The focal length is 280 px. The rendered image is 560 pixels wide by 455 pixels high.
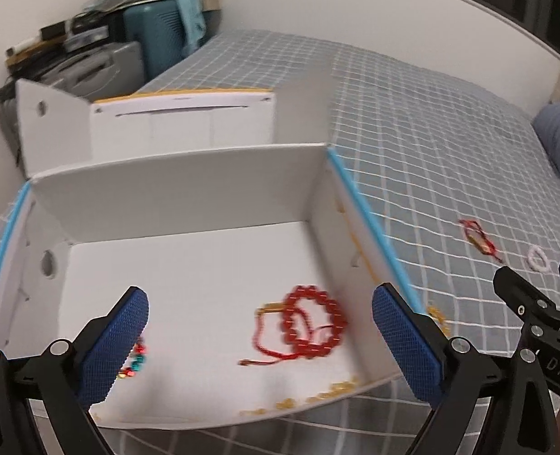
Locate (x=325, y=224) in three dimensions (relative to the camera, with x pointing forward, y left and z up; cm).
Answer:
(31.8, -5.2, 0.4)

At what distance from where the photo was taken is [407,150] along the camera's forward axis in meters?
0.55

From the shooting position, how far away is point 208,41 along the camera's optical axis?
0.92 metres

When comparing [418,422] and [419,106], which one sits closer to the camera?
[418,422]

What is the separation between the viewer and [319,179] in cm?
31.4

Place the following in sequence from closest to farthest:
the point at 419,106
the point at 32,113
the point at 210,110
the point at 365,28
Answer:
the point at 32,113
the point at 210,110
the point at 419,106
the point at 365,28

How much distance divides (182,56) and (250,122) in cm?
64.5

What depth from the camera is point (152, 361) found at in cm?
22.9

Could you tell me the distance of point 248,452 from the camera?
18.8 centimetres

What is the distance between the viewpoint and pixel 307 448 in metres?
0.19

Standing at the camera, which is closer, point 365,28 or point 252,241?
point 252,241

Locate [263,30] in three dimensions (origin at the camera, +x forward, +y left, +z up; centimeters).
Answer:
(97.2, 5.6, 83.3)

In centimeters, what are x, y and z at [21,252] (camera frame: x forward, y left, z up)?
(17.9, 24.4, -2.9)

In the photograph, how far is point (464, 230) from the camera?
0.39 m

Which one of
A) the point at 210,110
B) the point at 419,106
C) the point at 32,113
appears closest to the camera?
the point at 32,113

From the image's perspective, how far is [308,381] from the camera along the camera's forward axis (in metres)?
0.24

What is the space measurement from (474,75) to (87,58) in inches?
56.96

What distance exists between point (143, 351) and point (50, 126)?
29.2 centimetres

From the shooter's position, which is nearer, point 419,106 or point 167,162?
point 167,162

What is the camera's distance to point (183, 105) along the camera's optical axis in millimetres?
427

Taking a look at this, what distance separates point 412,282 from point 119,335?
0.32 m

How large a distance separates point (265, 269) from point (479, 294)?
29.9cm

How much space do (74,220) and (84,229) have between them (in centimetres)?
1.9
